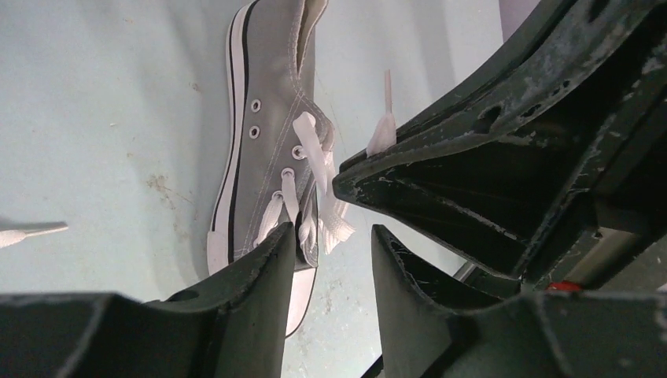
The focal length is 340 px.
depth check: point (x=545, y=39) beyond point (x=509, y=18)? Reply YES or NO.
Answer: NO.
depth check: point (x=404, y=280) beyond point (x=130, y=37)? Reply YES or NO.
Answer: NO.
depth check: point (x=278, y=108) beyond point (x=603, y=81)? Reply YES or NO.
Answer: YES.
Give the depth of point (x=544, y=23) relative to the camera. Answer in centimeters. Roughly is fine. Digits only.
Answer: 9
